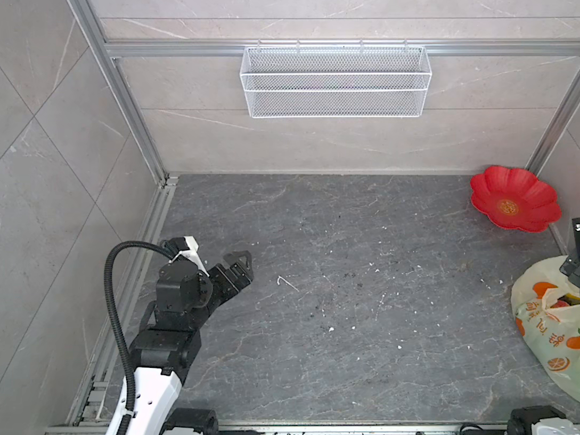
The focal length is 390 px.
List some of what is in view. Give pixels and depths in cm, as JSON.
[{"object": "red flower-shaped plastic bowl", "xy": [512, 198], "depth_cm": 116.8}, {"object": "white wire mesh basket", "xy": [359, 86], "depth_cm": 95.7}]
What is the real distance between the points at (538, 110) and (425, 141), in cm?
31.7
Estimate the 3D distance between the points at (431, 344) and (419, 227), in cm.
33.4
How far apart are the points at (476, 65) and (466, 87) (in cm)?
6.2
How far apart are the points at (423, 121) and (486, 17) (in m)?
0.313
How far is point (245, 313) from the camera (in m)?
0.938
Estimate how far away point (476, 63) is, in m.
0.989
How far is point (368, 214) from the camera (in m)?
1.133
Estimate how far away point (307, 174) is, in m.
1.233
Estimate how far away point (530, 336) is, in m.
0.851
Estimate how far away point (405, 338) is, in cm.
89.6
